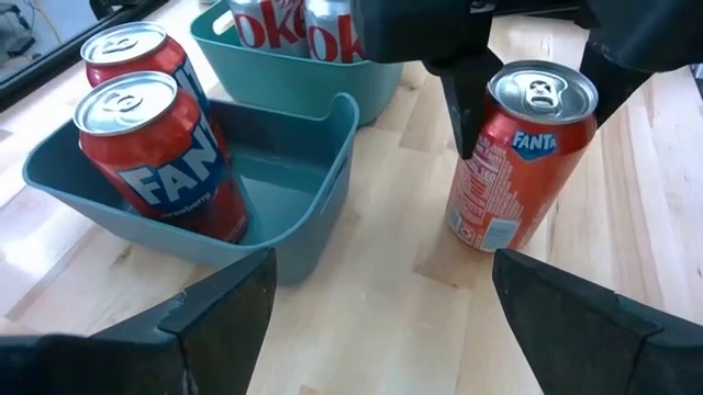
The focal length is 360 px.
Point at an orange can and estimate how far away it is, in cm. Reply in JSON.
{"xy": [538, 131], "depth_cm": 17.1}
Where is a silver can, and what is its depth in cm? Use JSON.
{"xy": [269, 20], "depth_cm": 29.9}
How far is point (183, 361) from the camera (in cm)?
5.8
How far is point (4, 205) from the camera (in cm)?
31.6
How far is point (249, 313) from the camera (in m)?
0.084
